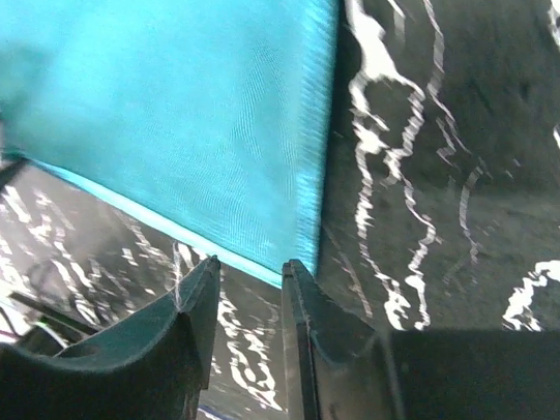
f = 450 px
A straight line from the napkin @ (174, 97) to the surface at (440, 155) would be 11.8cm long.
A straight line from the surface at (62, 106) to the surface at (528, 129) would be 23.1cm long.
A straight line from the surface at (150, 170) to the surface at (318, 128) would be 11.2cm long.
